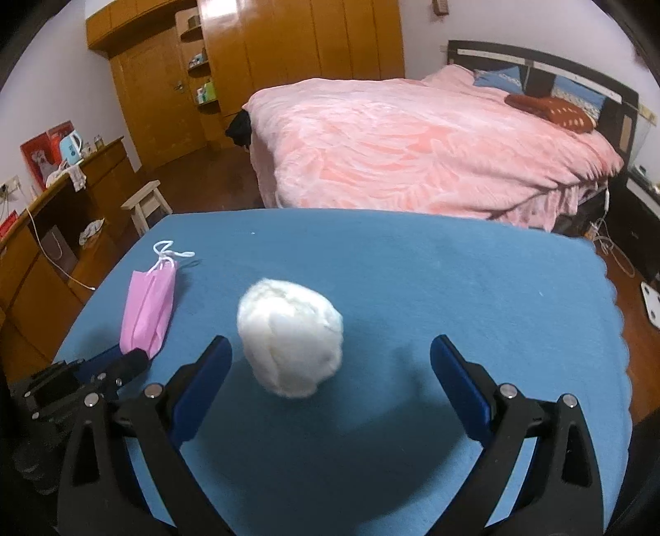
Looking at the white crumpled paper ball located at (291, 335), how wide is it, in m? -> 0.054 meters, roughly.
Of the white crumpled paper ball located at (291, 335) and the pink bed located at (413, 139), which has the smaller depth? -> The white crumpled paper ball is the nearer one.
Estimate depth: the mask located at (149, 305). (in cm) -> Approximately 15.8 centimeters.
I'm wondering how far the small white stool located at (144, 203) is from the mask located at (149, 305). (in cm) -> Best guess: 164.6 centimeters.
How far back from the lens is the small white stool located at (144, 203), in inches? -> About 50.8 inches.
